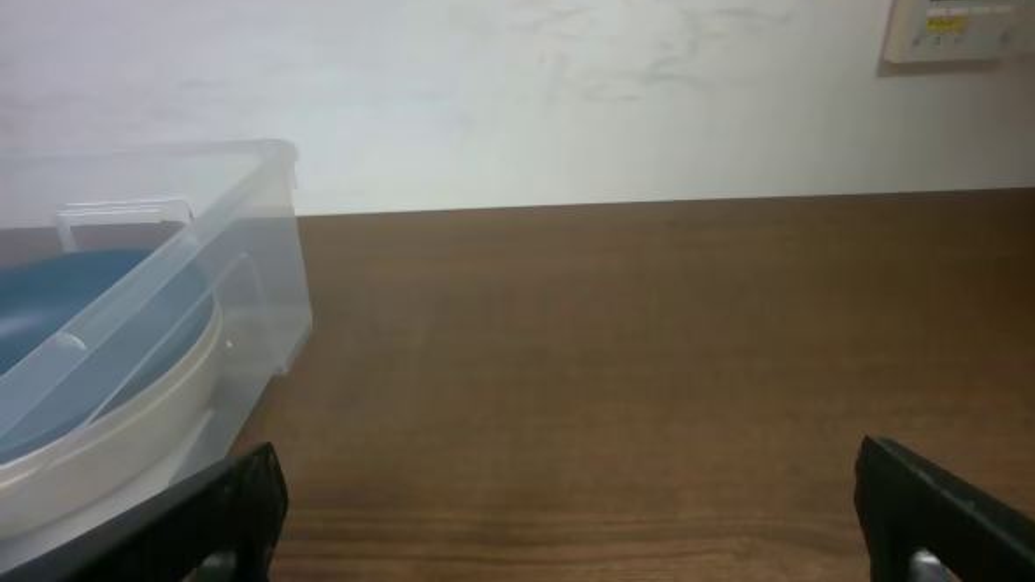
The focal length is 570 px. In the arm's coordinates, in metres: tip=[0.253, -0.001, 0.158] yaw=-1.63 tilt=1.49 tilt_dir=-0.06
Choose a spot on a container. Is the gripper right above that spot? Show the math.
Container: pixel (158, 311)
Going straight down, the gripper lands: below the image
Gap right in the image ≈ -0.177 m
Gap up in the image ≈ 0.140 m
Image right, in the arm's axes = (cos(yaw), sin(yaw)) = (cos(-1.63), sin(-1.63)) = (-0.059, -0.998)
Image up, in the arm's axes = (-sin(yaw), cos(yaw)) = (0.998, -0.059)
Move = gap right × image right + gap up × image up = -0.177 × (-0.059, -0.998) + 0.140 × (0.998, -0.059) = (0.150, 0.168) m
New position = tip + move = (0.253, -0.001) + (0.150, 0.168) = (0.403, 0.167) m
Length of the move = √(0.150² + 0.168²) = 0.225 m
Lined up (within 0.02 m)? 0.225 ≥ 0.02, so no
